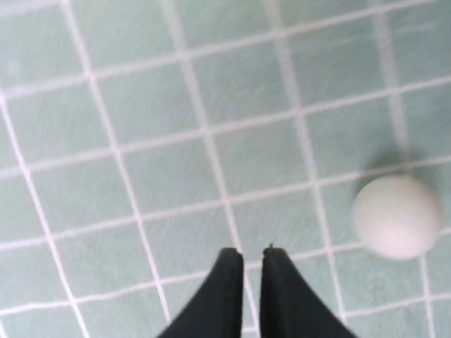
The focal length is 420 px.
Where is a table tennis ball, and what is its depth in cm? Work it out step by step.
Pixel: (396, 209)
Endpoints: (356, 196), (436, 236)
Apparent span = √((436 - 356)² + (236 - 196)²) = 89 px
Physical span ≈ 4.6 cm
Depth = focal length · physical span / apparent span = 420 · 4.6 / 89 = 21.7 cm
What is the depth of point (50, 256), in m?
0.227
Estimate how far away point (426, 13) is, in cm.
19.9
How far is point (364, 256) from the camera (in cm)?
22.6
